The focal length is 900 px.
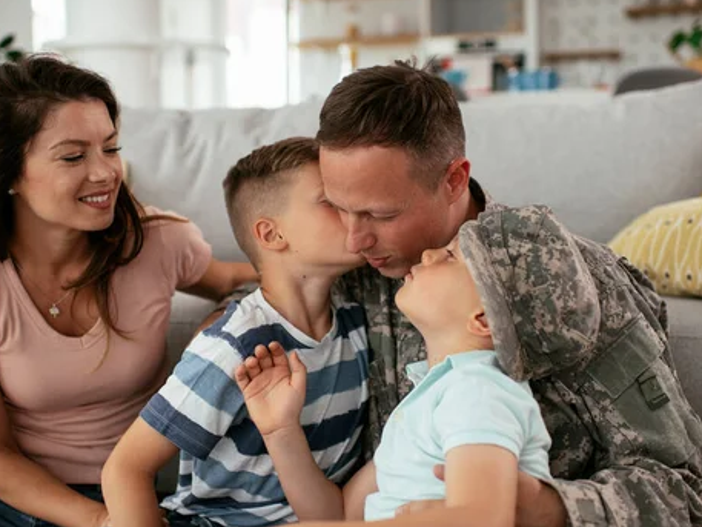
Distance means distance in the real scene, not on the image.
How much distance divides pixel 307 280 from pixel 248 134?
4.15 ft

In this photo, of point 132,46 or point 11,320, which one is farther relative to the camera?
point 132,46

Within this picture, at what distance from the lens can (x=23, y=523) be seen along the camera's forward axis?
1401 millimetres

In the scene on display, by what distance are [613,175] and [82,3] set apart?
13.0 feet

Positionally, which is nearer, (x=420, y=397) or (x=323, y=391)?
(x=420, y=397)

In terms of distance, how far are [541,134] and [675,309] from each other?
73 centimetres

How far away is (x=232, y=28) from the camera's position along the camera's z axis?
9.24 metres

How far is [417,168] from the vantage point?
1210 millimetres

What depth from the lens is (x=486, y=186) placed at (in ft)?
7.38

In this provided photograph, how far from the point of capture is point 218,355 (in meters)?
1.18

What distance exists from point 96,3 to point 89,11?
6cm

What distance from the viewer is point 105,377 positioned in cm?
145

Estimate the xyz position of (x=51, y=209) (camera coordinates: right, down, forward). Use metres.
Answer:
(-0.46, -0.08, 1.41)

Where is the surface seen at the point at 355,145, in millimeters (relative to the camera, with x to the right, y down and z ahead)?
(6, -155, 1183)

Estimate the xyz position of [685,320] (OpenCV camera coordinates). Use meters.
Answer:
(0.60, 0.10, 1.61)

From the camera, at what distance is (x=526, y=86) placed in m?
6.31

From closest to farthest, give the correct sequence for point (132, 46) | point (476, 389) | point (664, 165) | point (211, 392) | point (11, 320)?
point (476, 389) → point (211, 392) → point (11, 320) → point (664, 165) → point (132, 46)

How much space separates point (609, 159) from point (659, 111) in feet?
0.60

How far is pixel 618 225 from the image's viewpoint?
2224 millimetres

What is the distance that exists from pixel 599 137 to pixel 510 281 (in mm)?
1343

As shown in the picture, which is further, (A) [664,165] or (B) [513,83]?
(B) [513,83]

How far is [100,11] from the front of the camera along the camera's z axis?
17.3 feet

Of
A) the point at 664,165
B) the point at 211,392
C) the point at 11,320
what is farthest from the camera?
the point at 664,165
